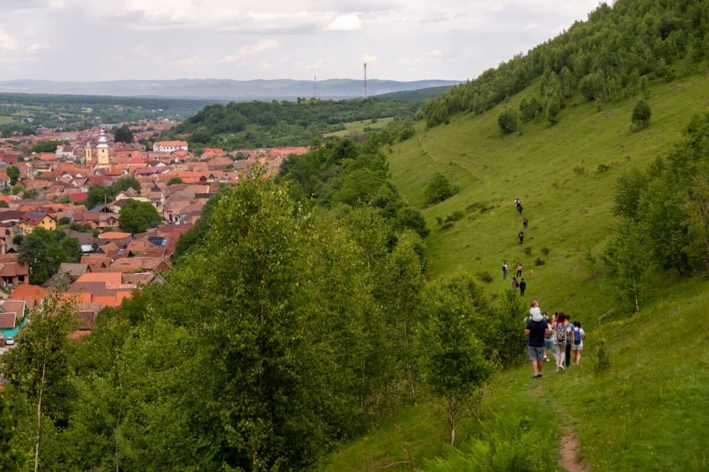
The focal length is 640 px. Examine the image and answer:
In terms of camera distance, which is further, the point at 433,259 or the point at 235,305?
the point at 433,259

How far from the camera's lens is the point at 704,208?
2973 cm

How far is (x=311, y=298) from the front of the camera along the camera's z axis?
64.8ft

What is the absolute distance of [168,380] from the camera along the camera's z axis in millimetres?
21203

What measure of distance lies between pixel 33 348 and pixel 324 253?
11846 millimetres

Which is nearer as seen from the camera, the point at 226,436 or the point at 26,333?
the point at 226,436

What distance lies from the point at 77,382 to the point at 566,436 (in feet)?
62.8

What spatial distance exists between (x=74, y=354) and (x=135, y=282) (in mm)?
52705

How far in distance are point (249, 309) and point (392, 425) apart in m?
10.3

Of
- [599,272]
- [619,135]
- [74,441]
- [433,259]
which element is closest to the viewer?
[74,441]

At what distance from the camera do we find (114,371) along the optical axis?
26.3m

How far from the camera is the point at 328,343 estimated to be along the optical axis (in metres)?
22.1

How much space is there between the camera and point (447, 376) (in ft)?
61.2

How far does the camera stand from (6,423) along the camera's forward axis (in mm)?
13766

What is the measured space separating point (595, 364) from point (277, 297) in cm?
1044

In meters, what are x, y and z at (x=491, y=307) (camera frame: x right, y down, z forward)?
(6.81, 3.53, 31.78)

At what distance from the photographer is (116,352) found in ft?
99.1

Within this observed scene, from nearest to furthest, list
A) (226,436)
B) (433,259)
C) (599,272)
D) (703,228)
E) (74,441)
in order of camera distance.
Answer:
(226,436) → (74,441) → (703,228) → (599,272) → (433,259)

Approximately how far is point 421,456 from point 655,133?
174 ft

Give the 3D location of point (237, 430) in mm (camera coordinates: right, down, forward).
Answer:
(-3242, 5409, 17812)

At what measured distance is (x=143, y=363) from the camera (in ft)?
91.4

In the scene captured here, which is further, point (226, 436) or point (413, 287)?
point (413, 287)

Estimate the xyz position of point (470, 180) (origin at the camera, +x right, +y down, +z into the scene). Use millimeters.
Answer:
(14008, -6771, 77750)
